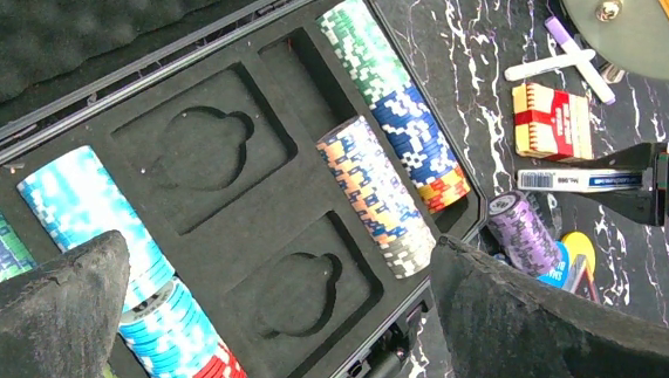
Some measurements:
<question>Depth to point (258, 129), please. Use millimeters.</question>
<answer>309</answer>
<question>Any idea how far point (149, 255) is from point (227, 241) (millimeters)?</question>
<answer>47</answer>
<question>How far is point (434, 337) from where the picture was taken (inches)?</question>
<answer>16.5</answer>
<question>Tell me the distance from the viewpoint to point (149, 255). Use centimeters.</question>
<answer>24.3</answer>
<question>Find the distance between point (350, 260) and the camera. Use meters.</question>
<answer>0.334</answer>
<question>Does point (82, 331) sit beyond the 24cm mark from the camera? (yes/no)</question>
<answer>no</answer>
